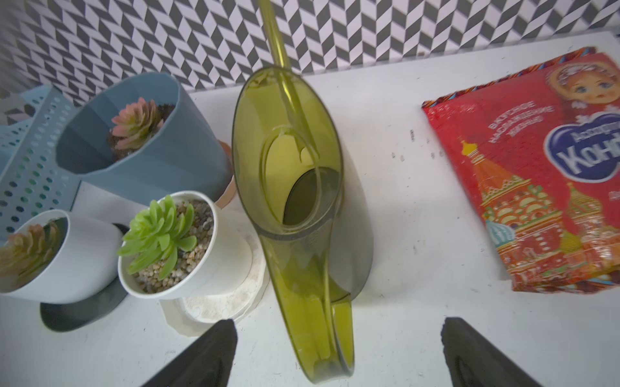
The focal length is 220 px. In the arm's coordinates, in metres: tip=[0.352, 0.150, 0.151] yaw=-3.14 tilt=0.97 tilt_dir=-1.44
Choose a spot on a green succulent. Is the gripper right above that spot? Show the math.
Green succulent: at (156, 238)
Spot straight below the gripper: (355, 327)
Error right in the picture ≈ -0.152 m
Error up in the picture ≈ 0.057 m
Picture right, in the arm's axes = (cos(yaw), sin(yaw)) = (cos(-3.14), sin(-3.14)) = (-1.000, -0.002)
Picture up, in the arm's axes = (-sin(yaw), cos(yaw)) = (0.002, -1.000)
Move = error right × picture right + error up × picture up = -0.152 × (-1.000, -0.002) + 0.057 × (0.002, -1.000) = (0.152, -0.057) m
Goal = tip + move = (0.352, 0.150) + (0.152, -0.057) = (0.504, 0.093) m
Length of the move = √(0.152² + (-0.057)²) = 0.162 m
Lined up (within 0.02 m)? 0.162 ≥ 0.02, so no
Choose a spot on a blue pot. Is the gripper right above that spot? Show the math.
Blue pot: at (181, 160)
Spot straight below the gripper: (355, 327)
Error right in the picture ≈ -0.170 m
Error up in the picture ≈ 0.142 m
Picture right, in the arm's axes = (cos(yaw), sin(yaw)) = (cos(-3.14), sin(-3.14)) = (-1.000, -0.002)
Picture up, in the arm's axes = (-sin(yaw), cos(yaw)) = (0.002, -1.000)
Move = error right × picture right + error up × picture up = -0.170 × (-1.000, -0.002) + 0.142 × (0.002, -1.000) = (0.170, -0.142) m
Goal = tip + move = (0.352, 0.150) + (0.170, -0.142) = (0.522, 0.008) m
Length of the move = √(0.170² + (-0.142)²) = 0.222 m
Lined up (within 0.02 m)? 0.222 ≥ 0.02, so no
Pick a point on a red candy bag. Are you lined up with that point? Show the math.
Red candy bag: at (528, 131)
Spot straight below the gripper: (355, 327)
Error right in the picture ≈ 0.195 m
Error up in the picture ≈ 0.175 m
Picture right, in the arm's axes = (cos(yaw), sin(yaw)) = (cos(-3.14), sin(-3.14)) = (-1.000, -0.002)
Picture up, in the arm's axes = (-sin(yaw), cos(yaw)) = (0.002, -1.000)
Move = error right × picture right + error up × picture up = 0.195 × (-1.000, -0.002) + 0.175 × (0.002, -1.000) = (-0.195, -0.175) m
Goal = tip + move = (0.352, 0.150) + (-0.195, -0.175) = (0.157, -0.025) m
Length of the move = √((-0.195)² + (-0.175)²) = 0.262 m
Lined up (within 0.02 m)? 0.262 ≥ 0.02, so no
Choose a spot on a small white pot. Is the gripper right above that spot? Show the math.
Small white pot: at (220, 272)
Spot straight below the gripper: (355, 327)
Error right in the picture ≈ -0.115 m
Error up in the picture ≈ 0.039 m
Picture right, in the arm's axes = (cos(yaw), sin(yaw)) = (cos(-3.14), sin(-3.14)) = (-1.000, -0.002)
Picture up, in the arm's axes = (-sin(yaw), cos(yaw)) = (0.002, -1.000)
Move = error right × picture right + error up × picture up = -0.115 × (-1.000, -0.002) + 0.039 × (0.002, -1.000) = (0.115, -0.039) m
Goal = tip + move = (0.352, 0.150) + (0.115, -0.039) = (0.467, 0.111) m
Length of the move = √(0.115² + (-0.039)²) = 0.121 m
Lined up (within 0.02 m)? 0.121 ≥ 0.02, so no
